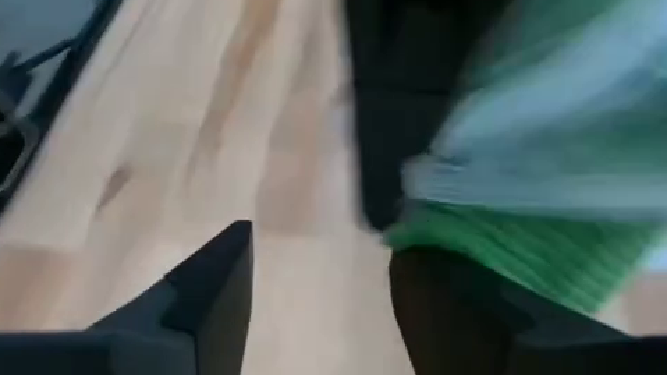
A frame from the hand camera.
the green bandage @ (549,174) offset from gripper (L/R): Right by 1.6 in
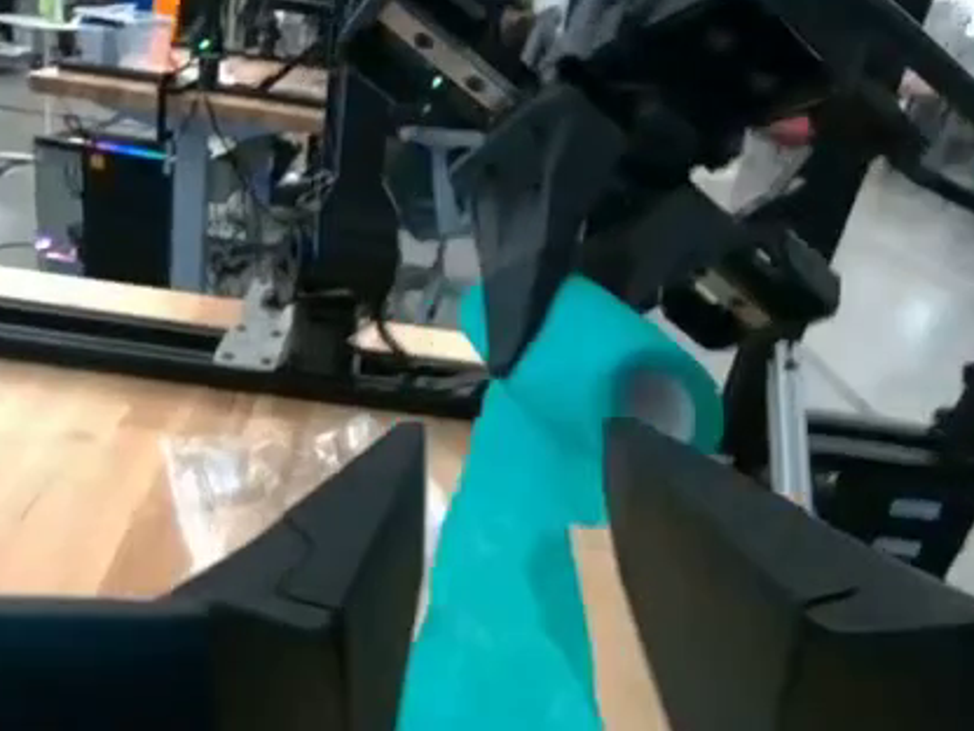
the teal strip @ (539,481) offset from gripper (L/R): Right by 0.6 in
